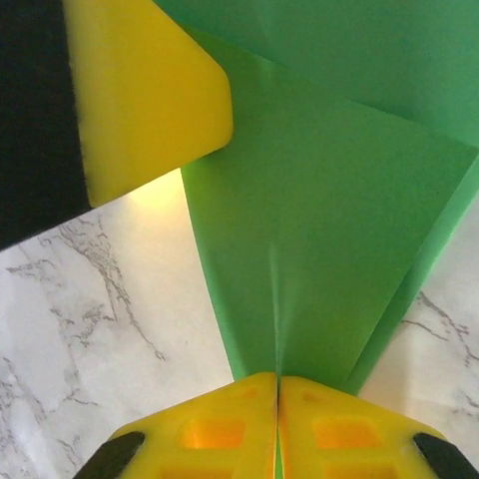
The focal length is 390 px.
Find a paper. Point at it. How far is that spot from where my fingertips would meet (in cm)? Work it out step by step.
Where the fingertips would meet: pixel (281, 394), depth: about 9.3 cm
Paper: pixel (329, 189), depth: about 8.2 cm
Ahead = object depth - fingertip depth = 8.2 - 9.3 = -1.1 cm
Right of the fingertips: about 1.0 cm
Down from the fingertips: about -4.7 cm
Straight-line distance = sqrt(ahead^2 + right^2 + down^2) = sqrt((-1.1)^2 + 1.0^2 + (-4.7)^2) = 4.9 cm
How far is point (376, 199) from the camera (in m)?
0.08
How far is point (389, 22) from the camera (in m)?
0.07
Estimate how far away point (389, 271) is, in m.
0.08
